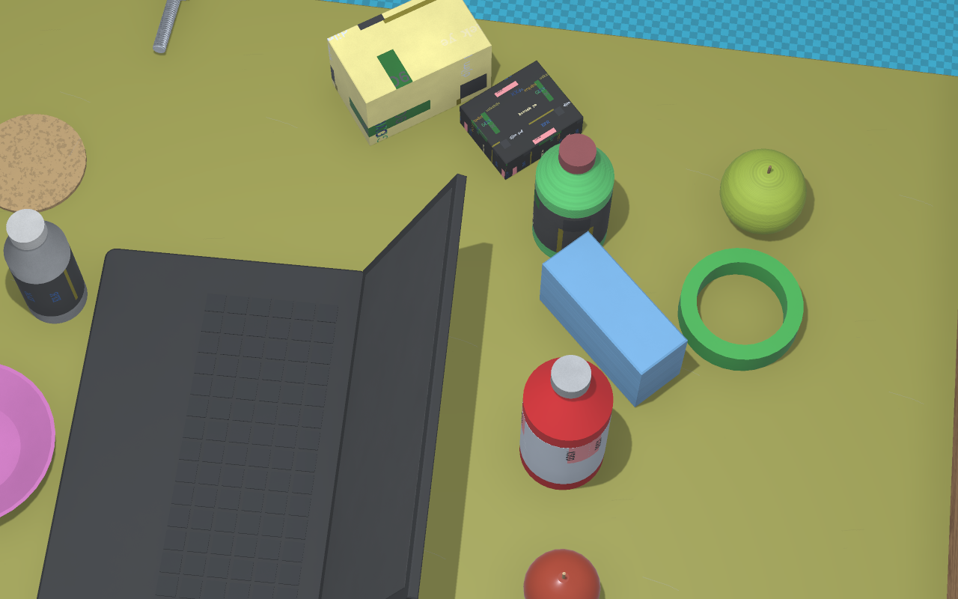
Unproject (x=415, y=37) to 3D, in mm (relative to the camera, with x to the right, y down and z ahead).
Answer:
(-55, -225, 1685)

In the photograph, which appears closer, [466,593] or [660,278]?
[466,593]

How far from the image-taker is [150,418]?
160.4 cm

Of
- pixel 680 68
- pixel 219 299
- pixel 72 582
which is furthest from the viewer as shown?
pixel 680 68

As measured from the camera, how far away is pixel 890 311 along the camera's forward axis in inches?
65.37

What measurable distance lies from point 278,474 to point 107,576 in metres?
0.157

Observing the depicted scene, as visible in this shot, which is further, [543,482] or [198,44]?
[198,44]

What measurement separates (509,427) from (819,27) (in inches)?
47.95

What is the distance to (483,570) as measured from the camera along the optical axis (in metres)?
1.563

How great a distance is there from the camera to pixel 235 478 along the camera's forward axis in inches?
62.24

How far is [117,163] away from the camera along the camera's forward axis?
171.6cm

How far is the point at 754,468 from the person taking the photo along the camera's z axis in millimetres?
1600

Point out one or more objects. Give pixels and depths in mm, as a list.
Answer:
- laptop (258, 424): 1601 mm

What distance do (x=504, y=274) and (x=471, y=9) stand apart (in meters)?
1.053

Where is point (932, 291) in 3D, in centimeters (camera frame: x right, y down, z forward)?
(38.7, -0.7, 166.8)

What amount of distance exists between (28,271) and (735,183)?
1.924ft

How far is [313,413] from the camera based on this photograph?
5.265ft

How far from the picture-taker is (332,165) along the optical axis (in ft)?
5.632
